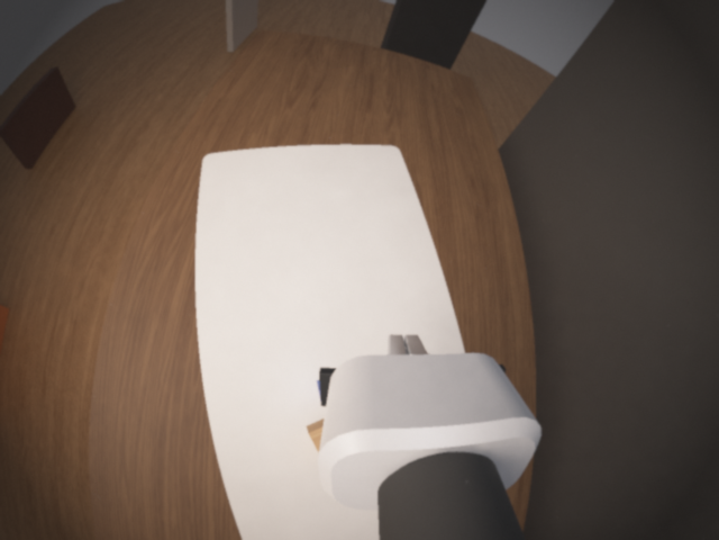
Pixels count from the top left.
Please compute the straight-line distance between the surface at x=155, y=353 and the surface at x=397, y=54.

Measured in 3D, the distance from the surface at x=155, y=353 to the surface at x=397, y=54 is 76.9 centimeters.

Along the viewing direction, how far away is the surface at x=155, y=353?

The distance between the lens and the surface at x=155, y=353 is 24.9 centimeters.

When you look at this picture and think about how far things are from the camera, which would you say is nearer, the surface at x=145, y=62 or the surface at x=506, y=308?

In this photo, of the surface at x=145, y=62 and the surface at x=506, y=308, the one closer to the camera is the surface at x=506, y=308.

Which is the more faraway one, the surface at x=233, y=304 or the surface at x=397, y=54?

Of the two, the surface at x=233, y=304 and the surface at x=397, y=54, the farther is the surface at x=397, y=54.

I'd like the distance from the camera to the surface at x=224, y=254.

In camera coordinates, the surface at x=224, y=254 has a depth of 30.8 centimeters.

